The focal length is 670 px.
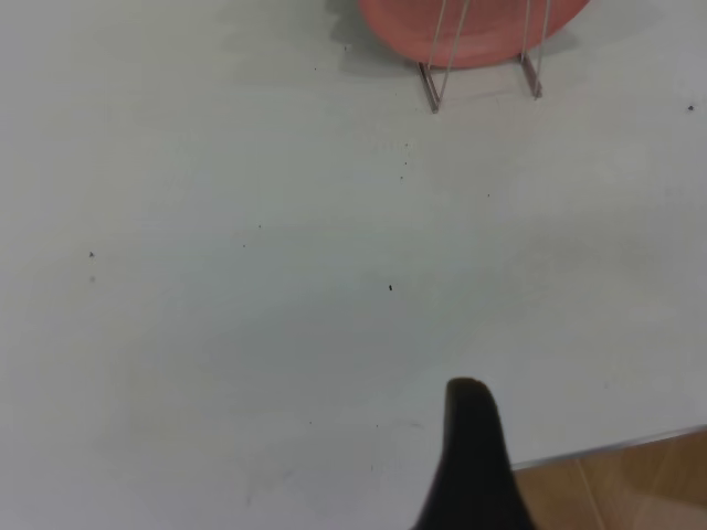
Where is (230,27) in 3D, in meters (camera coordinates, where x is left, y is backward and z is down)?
(0.107, -0.557, -0.201)

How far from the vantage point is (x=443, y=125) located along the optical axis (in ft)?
1.643

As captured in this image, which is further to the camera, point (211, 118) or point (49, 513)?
point (211, 118)

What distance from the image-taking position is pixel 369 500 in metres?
0.372

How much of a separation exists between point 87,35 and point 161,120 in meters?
0.117

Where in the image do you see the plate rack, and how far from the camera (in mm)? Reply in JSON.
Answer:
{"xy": [533, 77], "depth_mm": 519}

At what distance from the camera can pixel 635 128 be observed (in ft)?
1.624

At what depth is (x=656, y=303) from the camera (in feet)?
1.393

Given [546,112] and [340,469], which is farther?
[546,112]

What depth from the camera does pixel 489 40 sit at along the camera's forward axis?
1.655 ft

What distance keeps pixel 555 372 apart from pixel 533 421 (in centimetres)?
3.4

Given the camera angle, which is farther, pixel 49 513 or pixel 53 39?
pixel 53 39

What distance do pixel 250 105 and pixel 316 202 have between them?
107 millimetres

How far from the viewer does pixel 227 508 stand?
368 mm

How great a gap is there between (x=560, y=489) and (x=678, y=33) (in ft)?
1.263

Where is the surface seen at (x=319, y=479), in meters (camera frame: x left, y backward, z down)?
(0.023, -0.376, 0.115)

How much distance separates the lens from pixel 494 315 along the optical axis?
0.423m

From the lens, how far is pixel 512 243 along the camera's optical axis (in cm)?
44.8
